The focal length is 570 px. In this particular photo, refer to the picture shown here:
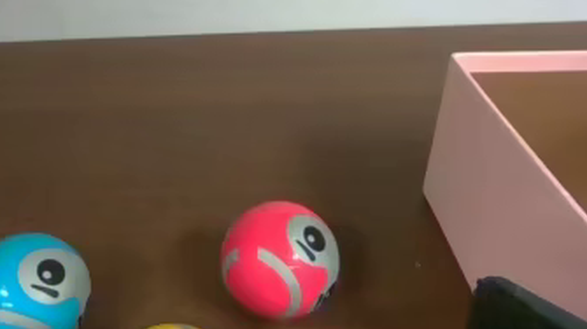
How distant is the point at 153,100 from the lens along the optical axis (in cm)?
48.7

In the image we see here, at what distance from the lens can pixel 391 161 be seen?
0.434 metres

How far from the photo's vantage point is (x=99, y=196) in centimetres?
38.0

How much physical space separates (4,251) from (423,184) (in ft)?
0.906

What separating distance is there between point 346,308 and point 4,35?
47.3cm

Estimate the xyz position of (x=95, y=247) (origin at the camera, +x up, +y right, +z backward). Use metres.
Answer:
(-0.051, -0.122, -0.342)

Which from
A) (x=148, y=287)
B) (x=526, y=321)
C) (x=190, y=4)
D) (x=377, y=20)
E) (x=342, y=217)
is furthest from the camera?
(x=377, y=20)

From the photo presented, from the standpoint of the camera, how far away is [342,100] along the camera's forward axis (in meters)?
0.503

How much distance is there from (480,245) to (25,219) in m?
0.272

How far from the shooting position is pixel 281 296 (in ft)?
0.917

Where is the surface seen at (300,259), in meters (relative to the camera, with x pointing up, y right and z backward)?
(-0.044, 0.002, -0.276)

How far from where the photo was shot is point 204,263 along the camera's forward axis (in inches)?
13.36

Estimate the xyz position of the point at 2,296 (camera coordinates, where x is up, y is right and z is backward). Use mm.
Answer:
(-58, -127, -238)

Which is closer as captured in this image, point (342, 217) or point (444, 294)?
point (444, 294)

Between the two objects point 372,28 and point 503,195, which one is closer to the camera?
point 503,195

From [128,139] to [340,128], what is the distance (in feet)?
0.555

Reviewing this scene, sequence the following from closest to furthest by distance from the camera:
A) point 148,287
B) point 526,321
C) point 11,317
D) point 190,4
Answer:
1. point 526,321
2. point 11,317
3. point 148,287
4. point 190,4

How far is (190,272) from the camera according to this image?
33.2 centimetres

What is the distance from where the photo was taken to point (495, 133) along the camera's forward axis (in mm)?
290

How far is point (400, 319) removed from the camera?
0.320 meters

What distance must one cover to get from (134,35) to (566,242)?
1.579 feet

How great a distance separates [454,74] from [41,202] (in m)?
0.276

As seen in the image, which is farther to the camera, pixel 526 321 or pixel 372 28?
pixel 372 28
